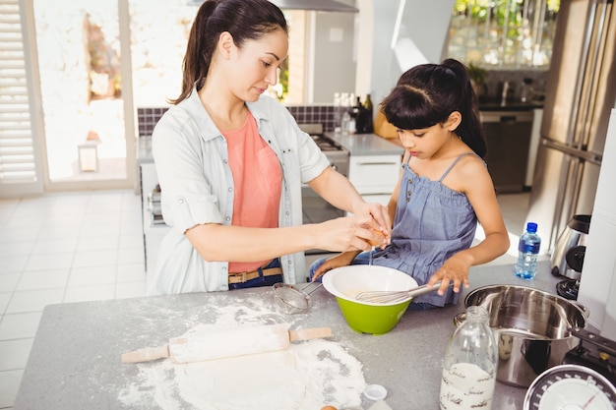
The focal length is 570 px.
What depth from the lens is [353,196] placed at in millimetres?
1715

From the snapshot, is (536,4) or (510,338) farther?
(536,4)

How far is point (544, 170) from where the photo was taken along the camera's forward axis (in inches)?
166

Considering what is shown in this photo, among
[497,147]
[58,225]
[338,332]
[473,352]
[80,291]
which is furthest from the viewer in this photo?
[497,147]

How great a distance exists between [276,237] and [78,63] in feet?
15.1

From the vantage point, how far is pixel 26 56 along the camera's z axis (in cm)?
500

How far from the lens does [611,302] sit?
1252mm

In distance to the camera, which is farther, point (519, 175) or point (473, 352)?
point (519, 175)

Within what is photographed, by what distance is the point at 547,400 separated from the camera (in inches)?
38.9

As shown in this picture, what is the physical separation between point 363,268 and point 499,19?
16.2 ft

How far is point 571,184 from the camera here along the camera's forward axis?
155 inches

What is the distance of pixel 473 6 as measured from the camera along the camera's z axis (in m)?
5.52

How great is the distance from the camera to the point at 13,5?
16.0 feet

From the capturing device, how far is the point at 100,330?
133 centimetres

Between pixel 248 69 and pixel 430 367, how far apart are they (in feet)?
2.78

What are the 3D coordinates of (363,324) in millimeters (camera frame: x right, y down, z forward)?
(128, 276, 1306)

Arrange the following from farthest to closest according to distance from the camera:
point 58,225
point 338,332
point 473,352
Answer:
point 58,225, point 338,332, point 473,352

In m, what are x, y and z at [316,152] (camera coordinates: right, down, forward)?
(0.03, -0.16, 1.79)

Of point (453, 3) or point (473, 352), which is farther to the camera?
point (453, 3)

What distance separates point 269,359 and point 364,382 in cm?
21

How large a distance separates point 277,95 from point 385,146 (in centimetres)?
164

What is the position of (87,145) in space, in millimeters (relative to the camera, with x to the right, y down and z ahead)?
(-2118, -575, 5453)

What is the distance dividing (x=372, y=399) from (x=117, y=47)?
4.93m
